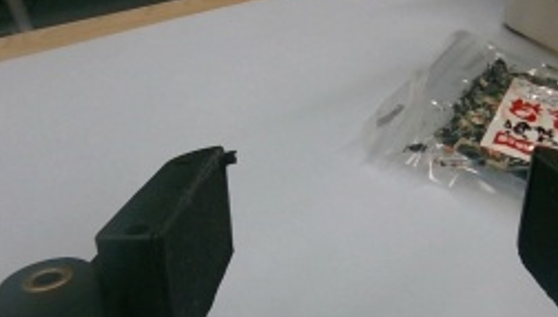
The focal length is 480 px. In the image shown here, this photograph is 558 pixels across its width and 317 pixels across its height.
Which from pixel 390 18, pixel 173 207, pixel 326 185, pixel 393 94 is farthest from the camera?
pixel 390 18

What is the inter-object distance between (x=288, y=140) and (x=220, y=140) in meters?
0.044

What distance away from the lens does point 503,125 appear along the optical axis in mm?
309

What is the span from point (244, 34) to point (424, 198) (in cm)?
22.8

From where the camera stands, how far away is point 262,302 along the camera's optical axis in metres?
0.226

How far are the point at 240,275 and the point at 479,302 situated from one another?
119mm

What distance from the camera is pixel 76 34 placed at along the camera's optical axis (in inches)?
17.43

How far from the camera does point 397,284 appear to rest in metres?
0.231

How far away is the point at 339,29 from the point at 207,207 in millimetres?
373

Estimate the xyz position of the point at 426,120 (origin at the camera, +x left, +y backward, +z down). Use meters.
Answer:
(-0.099, -0.315, -0.025)

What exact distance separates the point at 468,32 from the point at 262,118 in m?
0.212

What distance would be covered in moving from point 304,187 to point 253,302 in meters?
0.083

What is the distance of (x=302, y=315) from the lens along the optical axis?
0.219 m

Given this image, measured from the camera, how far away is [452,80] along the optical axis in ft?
1.153

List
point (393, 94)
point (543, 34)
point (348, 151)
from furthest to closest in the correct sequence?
point (543, 34), point (393, 94), point (348, 151)

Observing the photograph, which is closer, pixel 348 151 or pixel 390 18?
pixel 348 151

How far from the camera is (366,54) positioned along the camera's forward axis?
40.8cm

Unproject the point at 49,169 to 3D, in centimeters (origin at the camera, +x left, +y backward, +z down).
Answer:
(13.0, -29.8, 0.7)

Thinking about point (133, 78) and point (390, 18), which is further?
point (390, 18)

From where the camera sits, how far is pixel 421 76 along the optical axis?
356 mm

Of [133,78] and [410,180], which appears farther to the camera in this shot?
[133,78]

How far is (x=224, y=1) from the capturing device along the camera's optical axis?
510 mm

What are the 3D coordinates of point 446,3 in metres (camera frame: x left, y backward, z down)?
(-0.174, -0.495, -0.161)
